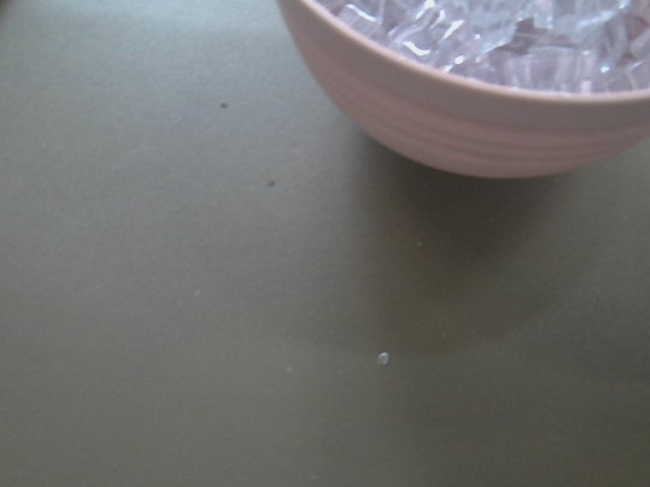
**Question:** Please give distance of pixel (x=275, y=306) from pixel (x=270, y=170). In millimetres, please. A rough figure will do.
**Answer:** 71

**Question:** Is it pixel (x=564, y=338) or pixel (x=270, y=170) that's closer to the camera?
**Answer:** pixel (x=564, y=338)

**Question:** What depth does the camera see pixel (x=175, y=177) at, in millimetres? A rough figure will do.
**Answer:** 275

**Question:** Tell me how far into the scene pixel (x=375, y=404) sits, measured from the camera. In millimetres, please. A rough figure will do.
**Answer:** 226

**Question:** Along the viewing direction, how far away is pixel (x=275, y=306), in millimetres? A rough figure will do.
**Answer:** 243

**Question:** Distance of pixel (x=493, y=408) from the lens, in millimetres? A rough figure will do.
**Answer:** 224

